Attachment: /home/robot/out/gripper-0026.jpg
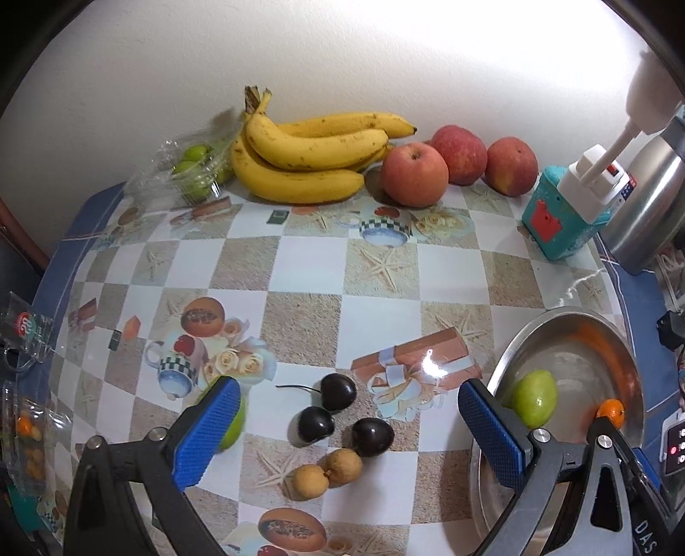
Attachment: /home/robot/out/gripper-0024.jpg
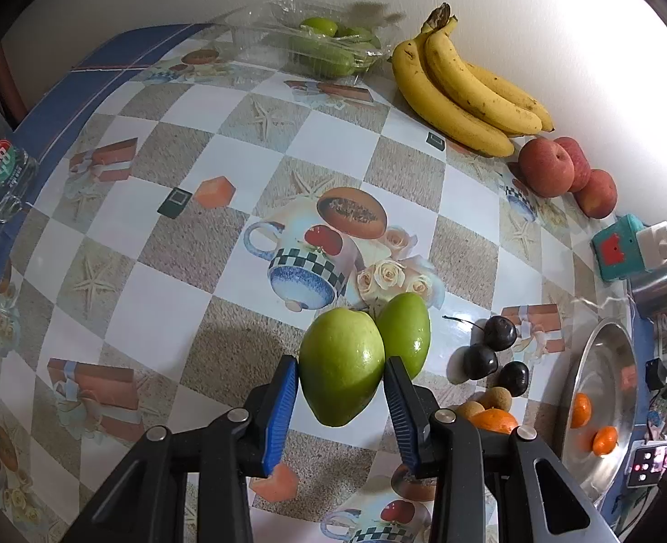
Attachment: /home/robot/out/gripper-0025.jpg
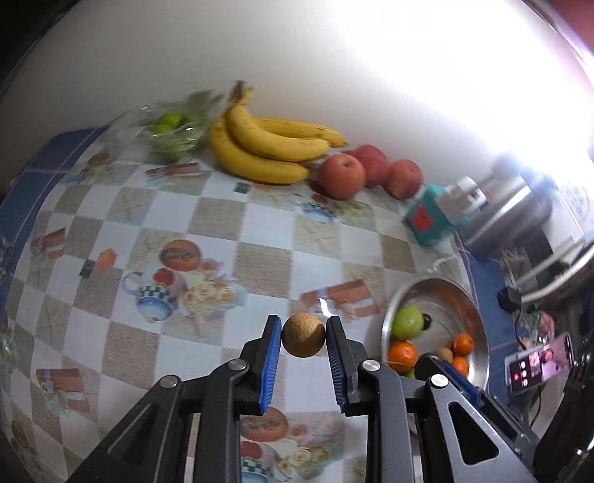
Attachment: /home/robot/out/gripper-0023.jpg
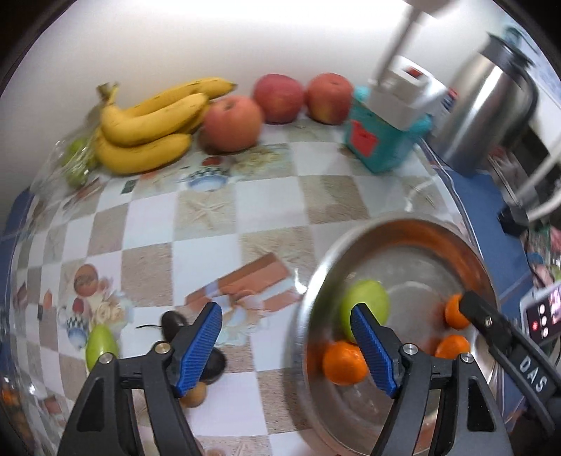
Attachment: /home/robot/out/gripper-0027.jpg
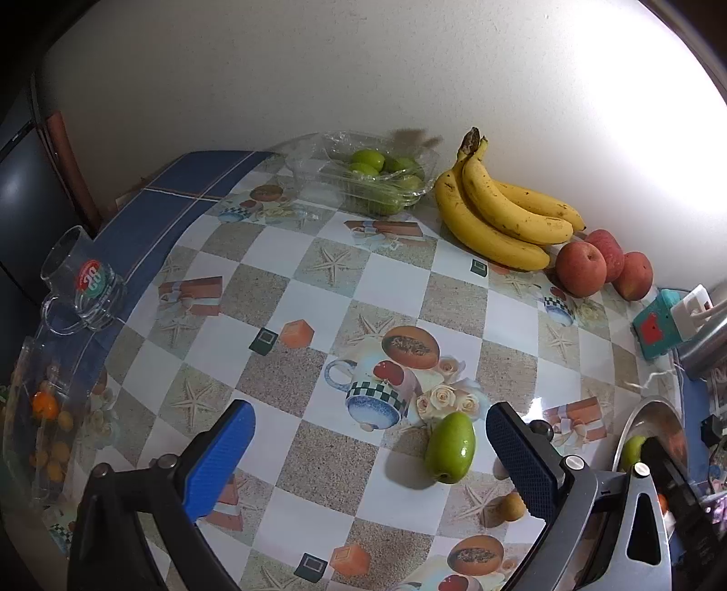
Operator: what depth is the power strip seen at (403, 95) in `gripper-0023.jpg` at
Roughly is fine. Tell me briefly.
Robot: Maybe 12 centimeters.
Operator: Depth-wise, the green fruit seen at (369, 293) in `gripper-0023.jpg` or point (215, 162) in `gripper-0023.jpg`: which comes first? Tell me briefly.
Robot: Looks like the green fruit seen at (369, 293) in `gripper-0023.jpg`.
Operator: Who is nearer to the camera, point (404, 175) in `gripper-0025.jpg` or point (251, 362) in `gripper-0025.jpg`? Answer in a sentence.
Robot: Point (251, 362) in `gripper-0025.jpg` sits closer.
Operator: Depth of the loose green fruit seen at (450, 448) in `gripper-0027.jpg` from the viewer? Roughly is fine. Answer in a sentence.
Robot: It's roughly 18 centimeters from the lens.
